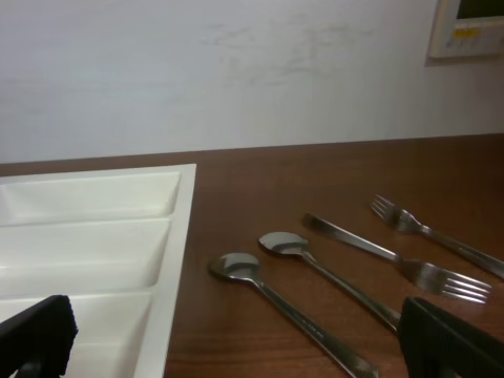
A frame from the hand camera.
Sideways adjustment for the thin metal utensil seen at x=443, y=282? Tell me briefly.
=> 19.6 centimetres to the right or so.
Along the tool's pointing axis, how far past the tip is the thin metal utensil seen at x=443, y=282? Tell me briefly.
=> Something like 18.0 centimetres.
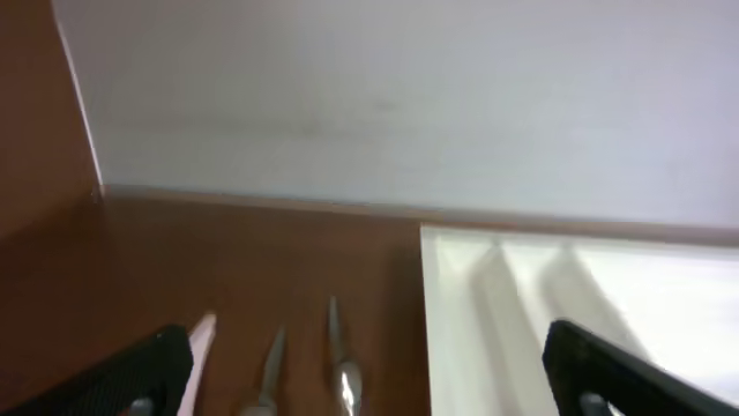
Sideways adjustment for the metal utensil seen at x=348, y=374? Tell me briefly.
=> 2.0 centimetres to the left or so.
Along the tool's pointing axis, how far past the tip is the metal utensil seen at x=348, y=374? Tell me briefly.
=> Something like 15.7 centimetres.
